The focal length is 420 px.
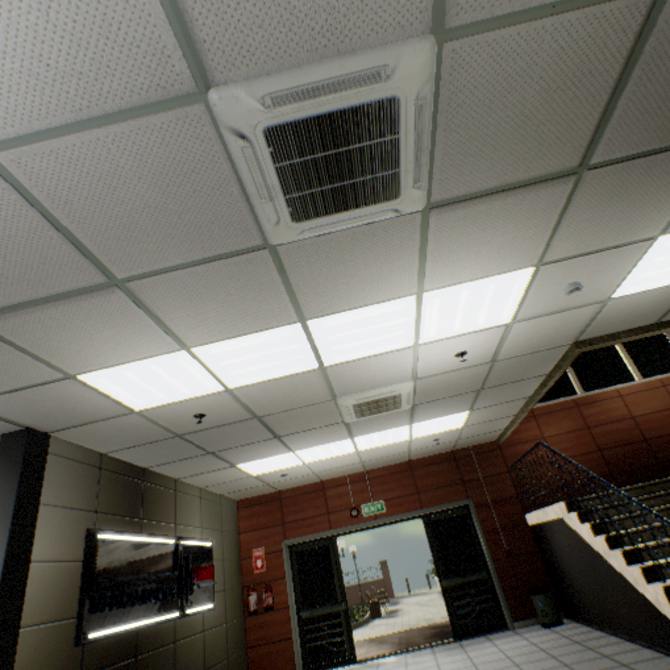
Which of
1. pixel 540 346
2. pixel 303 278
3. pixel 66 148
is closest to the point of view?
pixel 66 148

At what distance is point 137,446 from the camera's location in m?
5.40

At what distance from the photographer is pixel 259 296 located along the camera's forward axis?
121 inches

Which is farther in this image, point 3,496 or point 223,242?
point 3,496

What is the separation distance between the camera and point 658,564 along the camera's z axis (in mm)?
5029

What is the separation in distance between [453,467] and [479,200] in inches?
314

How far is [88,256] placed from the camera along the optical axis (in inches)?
95.8

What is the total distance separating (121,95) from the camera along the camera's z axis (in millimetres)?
1677

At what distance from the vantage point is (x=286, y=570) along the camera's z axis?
9.00 meters

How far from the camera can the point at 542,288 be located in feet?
12.5

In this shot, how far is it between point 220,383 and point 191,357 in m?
0.68

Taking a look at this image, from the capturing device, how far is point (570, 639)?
6.52m

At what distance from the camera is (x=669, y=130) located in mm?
2415

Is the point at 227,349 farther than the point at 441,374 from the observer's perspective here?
No

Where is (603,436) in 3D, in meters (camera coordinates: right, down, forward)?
(5.86, 2.18, 9.32)

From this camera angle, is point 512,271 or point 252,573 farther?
point 252,573

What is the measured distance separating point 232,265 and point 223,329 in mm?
810

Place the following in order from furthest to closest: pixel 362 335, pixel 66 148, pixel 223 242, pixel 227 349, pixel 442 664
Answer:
pixel 442 664, pixel 362 335, pixel 227 349, pixel 223 242, pixel 66 148

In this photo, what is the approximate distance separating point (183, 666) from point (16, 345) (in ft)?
18.2

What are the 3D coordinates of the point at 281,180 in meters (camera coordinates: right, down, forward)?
(-0.28, -0.80, 2.14)

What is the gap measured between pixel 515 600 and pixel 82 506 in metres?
7.77

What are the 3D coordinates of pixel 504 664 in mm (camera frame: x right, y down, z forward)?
(2333, 4498, 6040)

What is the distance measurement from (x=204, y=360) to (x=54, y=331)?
116cm
